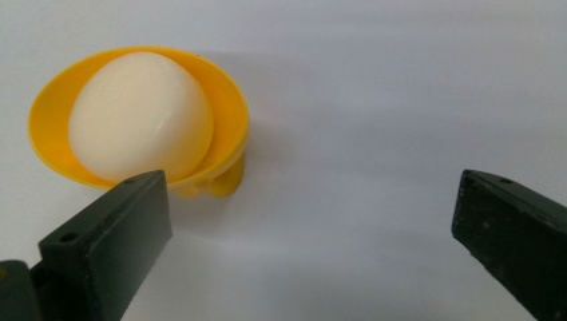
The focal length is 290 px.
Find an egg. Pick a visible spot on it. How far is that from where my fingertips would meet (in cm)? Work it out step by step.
Where the fingertips would meet: pixel (306, 177), depth ≈ 11.2 cm
Egg: pixel (141, 127), depth ≈ 12.7 cm
Ahead = object depth - fingertip depth = 12.7 - 11.2 = 1.5 cm
Right of the fingertips ≈ -7.1 cm
Down from the fingertips ≈ -2.1 cm
Total distance = sqrt(ahead^2 + right^2 + down^2) = sqrt(1.5^2 + (-7.1)^2 + (-2.1)^2) = 7.6 cm
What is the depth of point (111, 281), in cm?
6.3
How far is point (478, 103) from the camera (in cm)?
15.8
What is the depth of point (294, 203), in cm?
16.5
